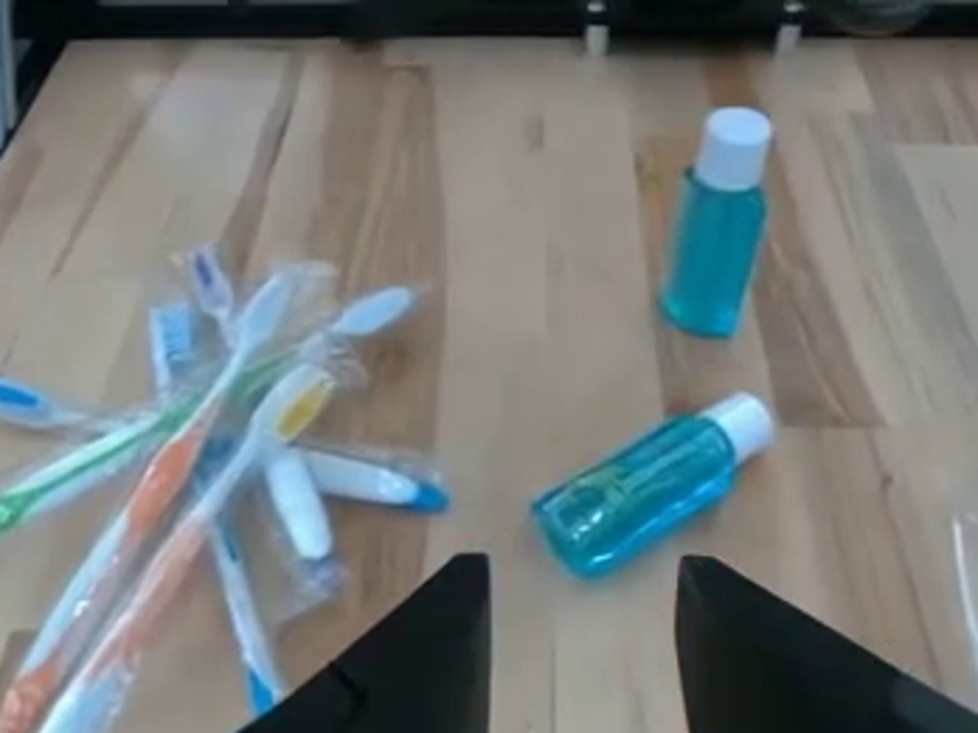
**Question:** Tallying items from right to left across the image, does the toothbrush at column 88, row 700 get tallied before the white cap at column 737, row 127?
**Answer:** no

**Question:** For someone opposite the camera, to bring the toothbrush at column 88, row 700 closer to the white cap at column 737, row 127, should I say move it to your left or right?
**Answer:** left

